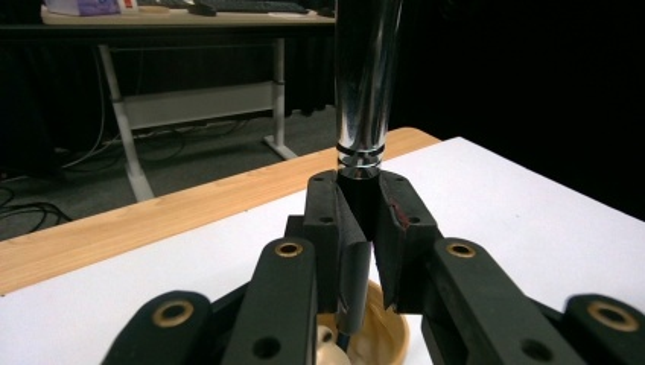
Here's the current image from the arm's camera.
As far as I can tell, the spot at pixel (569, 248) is 348 millimetres from the camera.
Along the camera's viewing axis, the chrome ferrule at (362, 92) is 81 millimetres out.
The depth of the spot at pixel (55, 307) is 244 millimetres.
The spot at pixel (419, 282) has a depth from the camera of 78 millimetres.
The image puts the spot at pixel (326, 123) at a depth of 2312 millimetres.
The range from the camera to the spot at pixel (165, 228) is 349 millimetres.
